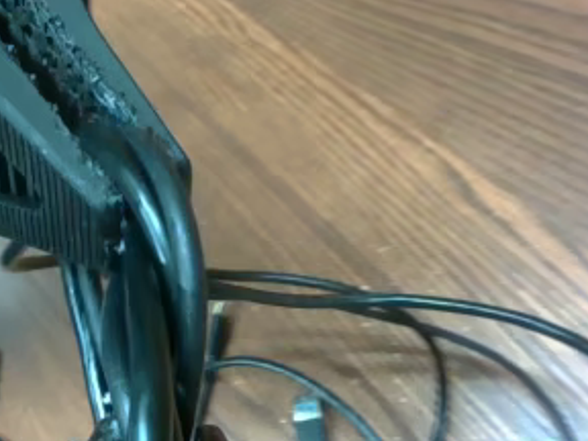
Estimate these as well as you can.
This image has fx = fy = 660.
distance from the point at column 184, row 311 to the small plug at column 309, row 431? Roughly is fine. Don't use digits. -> twenty-six centimetres
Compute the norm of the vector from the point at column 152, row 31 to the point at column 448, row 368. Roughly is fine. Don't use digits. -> thirty-three centimetres
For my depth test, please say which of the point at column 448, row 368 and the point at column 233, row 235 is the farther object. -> the point at column 233, row 235
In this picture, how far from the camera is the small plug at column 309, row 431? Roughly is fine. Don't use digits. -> thirty-three centimetres
